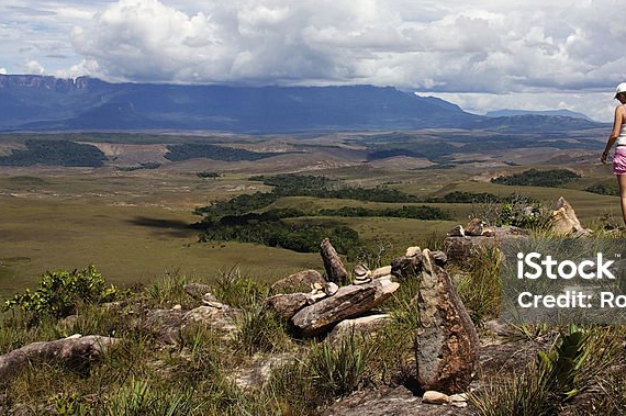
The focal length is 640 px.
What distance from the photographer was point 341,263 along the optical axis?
49.2ft

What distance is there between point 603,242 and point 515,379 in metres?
4.14

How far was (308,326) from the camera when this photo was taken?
1109 centimetres

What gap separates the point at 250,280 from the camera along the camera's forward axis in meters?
15.6

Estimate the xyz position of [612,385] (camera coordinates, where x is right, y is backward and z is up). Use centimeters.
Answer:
(304, -635, -181)

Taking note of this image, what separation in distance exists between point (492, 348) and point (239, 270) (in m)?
10.5

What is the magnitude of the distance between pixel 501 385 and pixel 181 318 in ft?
24.7

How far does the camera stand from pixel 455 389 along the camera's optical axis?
7328 millimetres

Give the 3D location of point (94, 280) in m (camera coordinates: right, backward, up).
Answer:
(-5.28, -16.77, -1.74)

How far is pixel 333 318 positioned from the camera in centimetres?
1110

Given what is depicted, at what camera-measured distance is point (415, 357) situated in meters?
7.74

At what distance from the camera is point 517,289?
9.07 meters

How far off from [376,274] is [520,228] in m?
4.06

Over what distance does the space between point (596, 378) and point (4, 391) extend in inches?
332

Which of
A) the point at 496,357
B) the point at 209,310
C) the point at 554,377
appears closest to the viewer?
the point at 554,377

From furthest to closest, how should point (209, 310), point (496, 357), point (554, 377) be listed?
point (209, 310)
point (496, 357)
point (554, 377)

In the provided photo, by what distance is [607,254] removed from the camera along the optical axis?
30.7 ft

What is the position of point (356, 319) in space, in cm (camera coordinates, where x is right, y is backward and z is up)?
(77, -1097, -188)

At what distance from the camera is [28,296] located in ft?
55.0

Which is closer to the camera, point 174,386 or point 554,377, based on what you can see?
point 554,377

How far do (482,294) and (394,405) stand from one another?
9.89ft

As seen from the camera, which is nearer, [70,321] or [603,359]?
[603,359]

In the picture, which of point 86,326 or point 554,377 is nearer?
point 554,377
